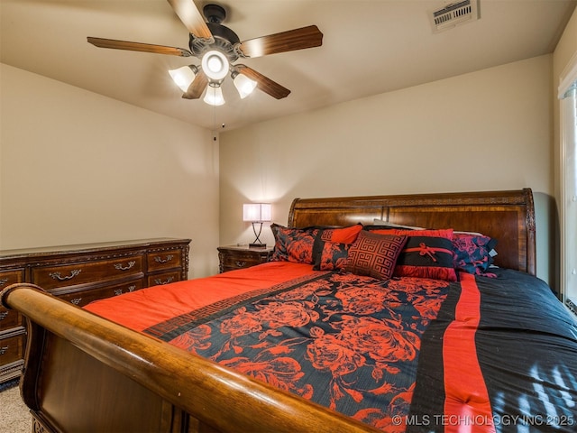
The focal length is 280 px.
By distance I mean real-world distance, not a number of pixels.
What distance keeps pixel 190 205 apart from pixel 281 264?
2.11 meters

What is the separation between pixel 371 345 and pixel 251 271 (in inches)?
54.6

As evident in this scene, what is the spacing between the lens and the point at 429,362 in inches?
32.9

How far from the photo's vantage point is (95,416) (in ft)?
2.86

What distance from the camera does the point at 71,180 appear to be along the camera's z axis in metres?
2.83

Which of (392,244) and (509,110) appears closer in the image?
(392,244)

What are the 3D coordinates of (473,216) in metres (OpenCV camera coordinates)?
(1.60, 0.00, 2.40)

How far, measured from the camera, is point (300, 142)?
3.59m

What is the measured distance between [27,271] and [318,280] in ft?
7.26

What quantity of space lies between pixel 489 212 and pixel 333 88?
188 cm

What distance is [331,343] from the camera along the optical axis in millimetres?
962

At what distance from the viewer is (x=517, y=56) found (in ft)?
7.70

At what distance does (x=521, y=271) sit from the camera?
215 centimetres

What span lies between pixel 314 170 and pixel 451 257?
78.2 inches

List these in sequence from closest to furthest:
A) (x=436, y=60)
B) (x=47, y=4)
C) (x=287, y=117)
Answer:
(x=47, y=4) < (x=436, y=60) < (x=287, y=117)

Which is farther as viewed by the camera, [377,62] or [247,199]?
[247,199]

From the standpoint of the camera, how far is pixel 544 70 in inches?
91.7

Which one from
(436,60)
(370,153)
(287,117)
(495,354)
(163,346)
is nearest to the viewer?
(163,346)

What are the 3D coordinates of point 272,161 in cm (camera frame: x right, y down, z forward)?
(-22, -77, 384)

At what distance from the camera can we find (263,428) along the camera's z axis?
1.29ft

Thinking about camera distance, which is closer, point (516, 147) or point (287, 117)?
point (516, 147)

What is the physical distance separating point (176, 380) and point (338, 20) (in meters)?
2.22

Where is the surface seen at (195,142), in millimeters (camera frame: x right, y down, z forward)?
(-1376, -1097, 4082)
